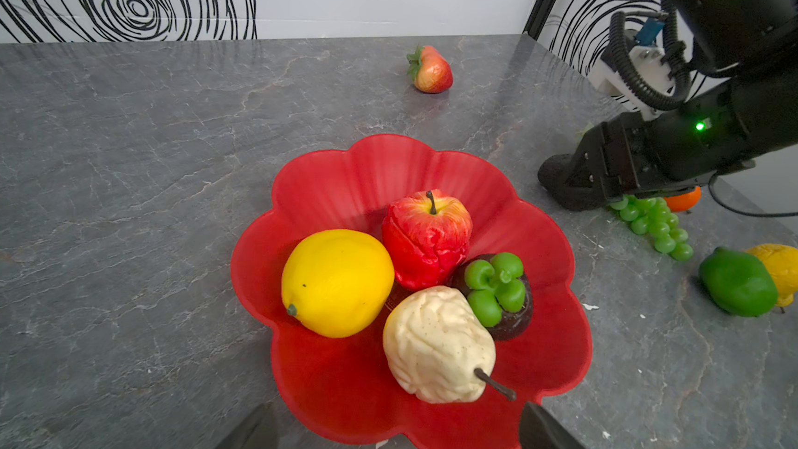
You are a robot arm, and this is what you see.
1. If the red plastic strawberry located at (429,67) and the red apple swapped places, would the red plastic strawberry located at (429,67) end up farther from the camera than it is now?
no
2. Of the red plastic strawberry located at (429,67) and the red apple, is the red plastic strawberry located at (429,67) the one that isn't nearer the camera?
yes
